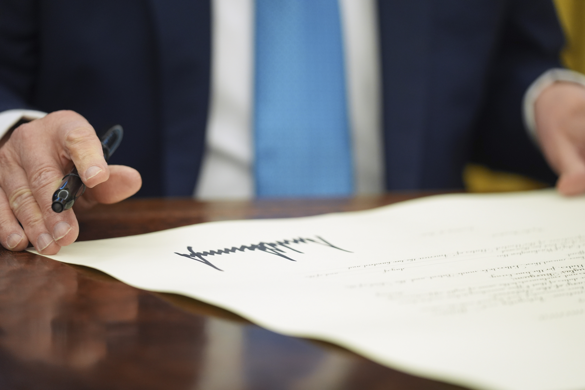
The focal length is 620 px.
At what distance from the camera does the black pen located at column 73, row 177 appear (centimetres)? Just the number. 55.5
